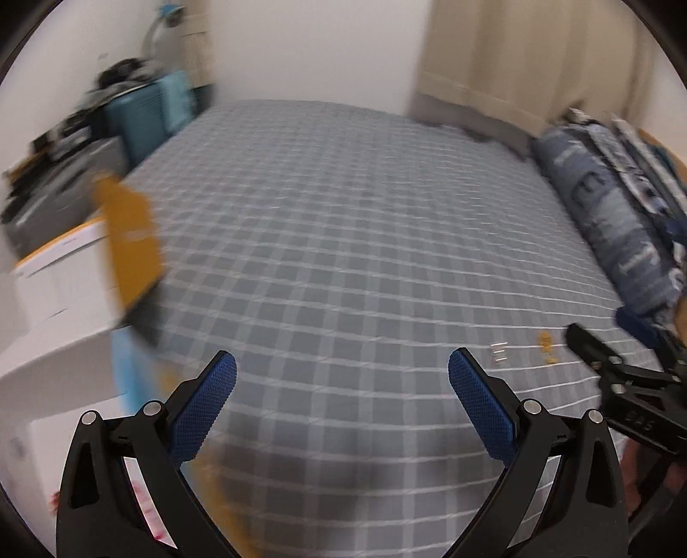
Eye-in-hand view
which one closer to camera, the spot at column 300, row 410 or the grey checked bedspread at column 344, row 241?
The spot at column 300, row 410.
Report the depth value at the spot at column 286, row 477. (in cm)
Approx. 20.1 centimeters.
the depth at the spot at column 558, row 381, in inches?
Approx. 11.4 inches.
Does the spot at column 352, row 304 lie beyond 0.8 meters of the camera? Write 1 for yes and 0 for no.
0
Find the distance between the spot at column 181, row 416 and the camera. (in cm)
Approx. 6.3 centimeters.
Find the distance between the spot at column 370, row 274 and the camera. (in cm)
Approx. 39.7 centimeters.
